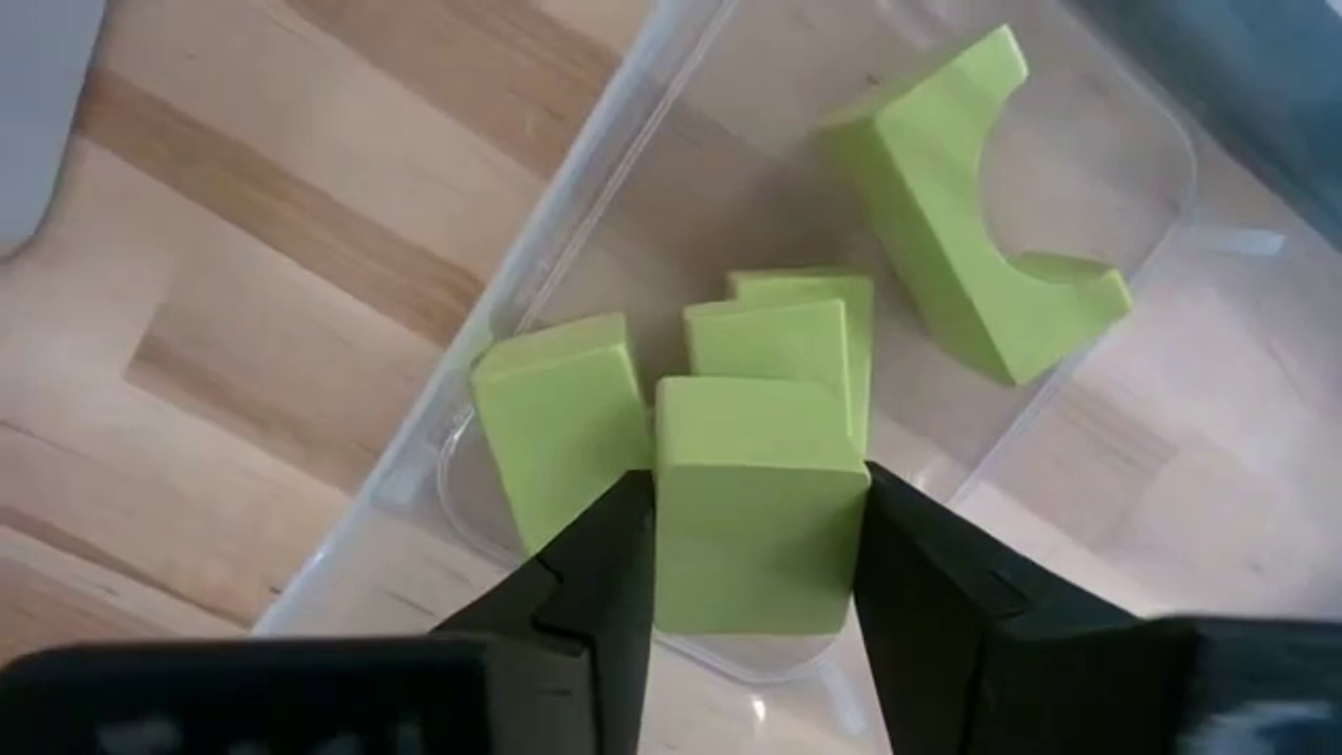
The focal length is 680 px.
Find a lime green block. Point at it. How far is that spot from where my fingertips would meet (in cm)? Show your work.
Where the fingertips would meet: pixel (749, 494), depth ~ 10.9 cm
Lime green block: pixel (762, 472), depth ~ 9.1 cm
Forward = object depth - fingertip depth = 9.1 - 10.9 = -1.8 cm
Right of the fingertips ~ 0.0 cm
Down from the fingertips ~ -0.6 cm
Total distance = sqrt(forward**2 + right**2 + down**2) = sqrt((-1.8)**2 + 0.0**2 + (-0.6)**2) = 1.9 cm
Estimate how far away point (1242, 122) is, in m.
0.15
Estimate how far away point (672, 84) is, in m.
0.14
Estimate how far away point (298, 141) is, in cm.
14.1
